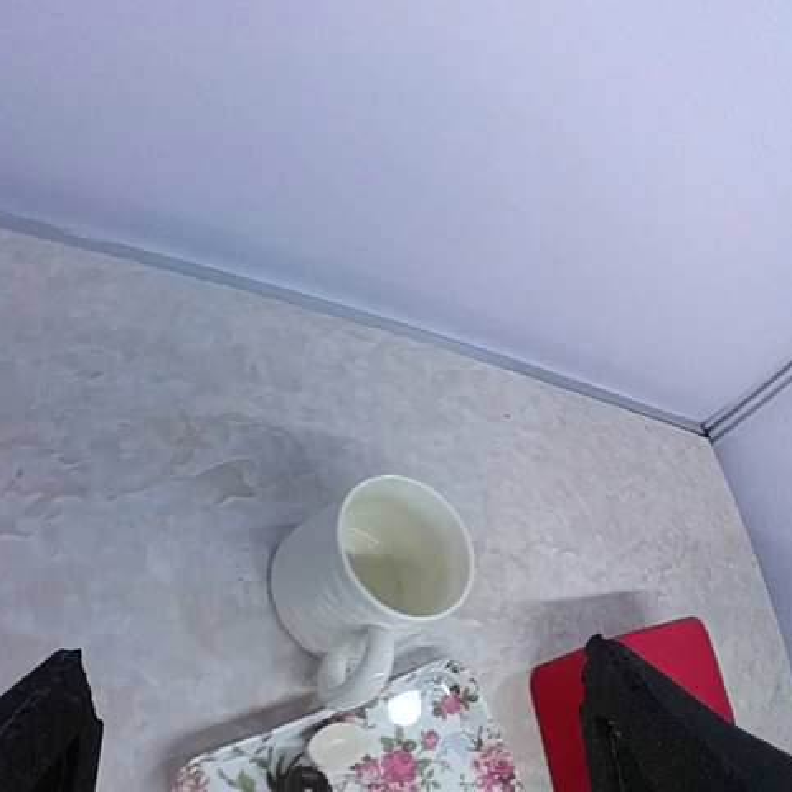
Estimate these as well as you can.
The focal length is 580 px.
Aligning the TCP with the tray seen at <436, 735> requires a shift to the right.
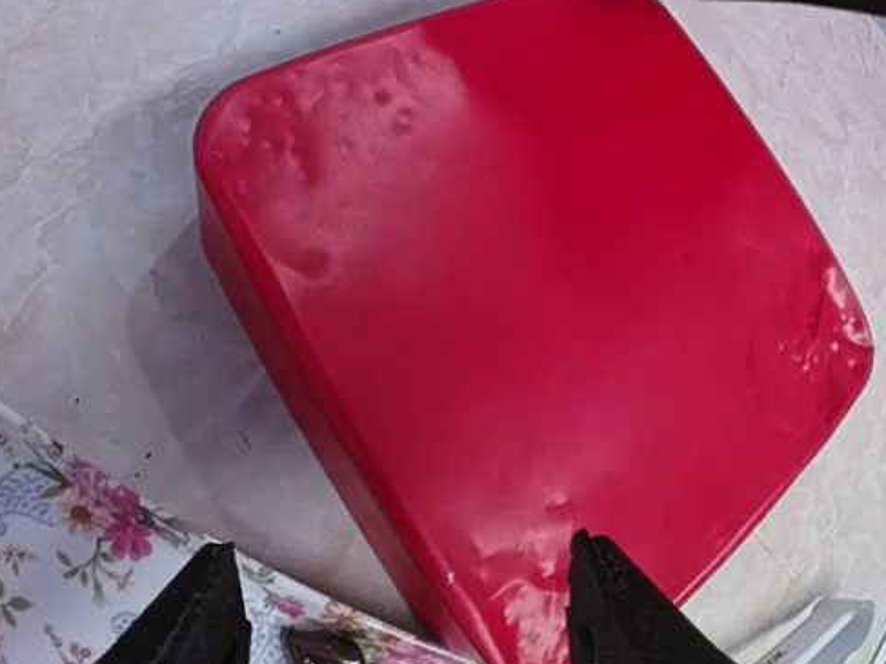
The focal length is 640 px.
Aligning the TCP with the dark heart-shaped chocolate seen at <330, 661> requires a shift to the left.
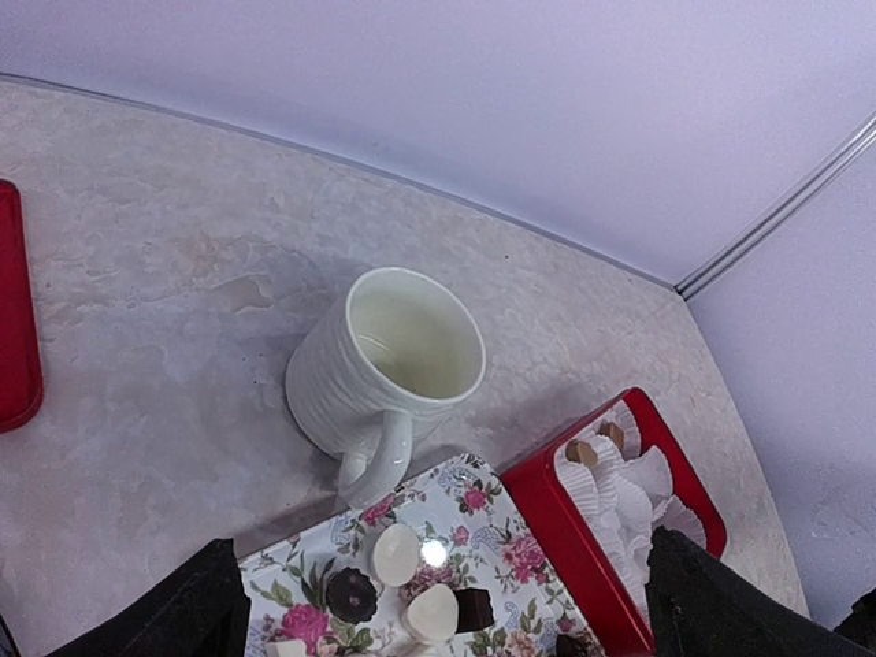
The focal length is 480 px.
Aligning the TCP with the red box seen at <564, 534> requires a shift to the right.
